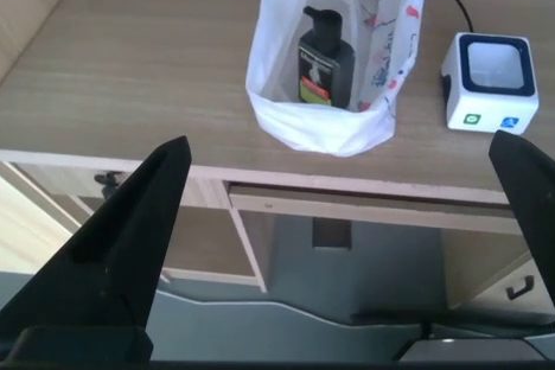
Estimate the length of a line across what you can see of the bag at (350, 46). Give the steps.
True size ≈ 17.3 cm
Edge pixels: (254, 32), (416, 56)
Size in pixels = √((416 - 254)² + (56 - 32)²) = 164 px
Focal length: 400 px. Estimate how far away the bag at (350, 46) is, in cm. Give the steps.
Distance = focal length · true size / size in pixels = 400 · 17.3 / 164 = 42.2 cm
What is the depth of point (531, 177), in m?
0.106
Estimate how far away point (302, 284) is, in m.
1.063
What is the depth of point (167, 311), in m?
1.034
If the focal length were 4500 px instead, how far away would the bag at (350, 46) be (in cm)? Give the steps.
Distance = focal length · true size / size in pixels = 4500 · 17.3 / 164 = 474.7 cm
